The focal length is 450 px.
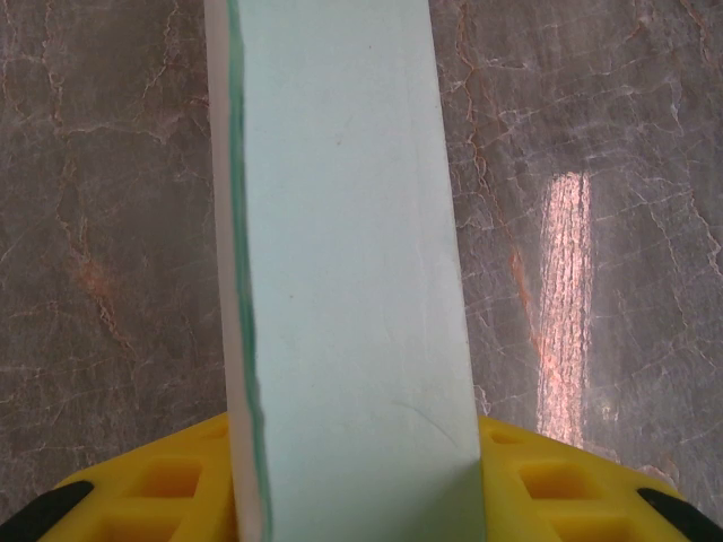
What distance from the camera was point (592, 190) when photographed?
186mm

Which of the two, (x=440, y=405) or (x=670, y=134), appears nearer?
(x=440, y=405)

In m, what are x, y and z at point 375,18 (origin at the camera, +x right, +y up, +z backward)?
(0.003, 0.045, -0.078)

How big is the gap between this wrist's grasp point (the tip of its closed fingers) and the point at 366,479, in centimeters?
3.0

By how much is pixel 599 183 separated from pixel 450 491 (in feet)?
0.550

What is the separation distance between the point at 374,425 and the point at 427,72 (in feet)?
0.198

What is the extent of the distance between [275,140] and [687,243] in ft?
0.623

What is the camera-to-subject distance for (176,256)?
0.175 metres

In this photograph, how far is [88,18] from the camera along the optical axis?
186 millimetres

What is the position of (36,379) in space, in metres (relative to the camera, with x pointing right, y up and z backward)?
(-0.121, -0.041, -0.167)

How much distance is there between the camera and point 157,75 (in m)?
0.184

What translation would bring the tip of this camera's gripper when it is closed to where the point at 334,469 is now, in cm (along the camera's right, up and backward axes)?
(-0.4, 0.7, 3.0)

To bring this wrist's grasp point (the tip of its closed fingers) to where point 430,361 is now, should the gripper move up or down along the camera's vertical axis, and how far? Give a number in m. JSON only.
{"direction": "up", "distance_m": 0.021}

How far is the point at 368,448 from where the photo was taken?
65 mm

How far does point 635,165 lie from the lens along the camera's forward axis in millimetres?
188

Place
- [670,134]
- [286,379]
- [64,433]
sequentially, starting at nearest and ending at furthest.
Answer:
[286,379] → [64,433] → [670,134]

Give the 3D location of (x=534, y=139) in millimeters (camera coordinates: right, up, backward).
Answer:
(76, 56, -187)

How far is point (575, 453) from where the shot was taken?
71 millimetres

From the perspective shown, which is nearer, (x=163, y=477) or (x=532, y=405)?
(x=163, y=477)

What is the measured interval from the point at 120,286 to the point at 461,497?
0.515 ft

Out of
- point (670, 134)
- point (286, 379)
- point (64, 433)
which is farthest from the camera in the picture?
point (670, 134)

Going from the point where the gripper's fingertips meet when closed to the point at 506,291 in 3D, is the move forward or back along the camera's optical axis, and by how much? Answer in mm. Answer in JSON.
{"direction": "forward", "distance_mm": 85}

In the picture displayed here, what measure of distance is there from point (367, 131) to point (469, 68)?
0.141 m

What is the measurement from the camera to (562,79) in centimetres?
19.1

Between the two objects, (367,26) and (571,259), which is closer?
(367,26)

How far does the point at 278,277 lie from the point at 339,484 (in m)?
0.031

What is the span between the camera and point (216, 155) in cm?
7.4
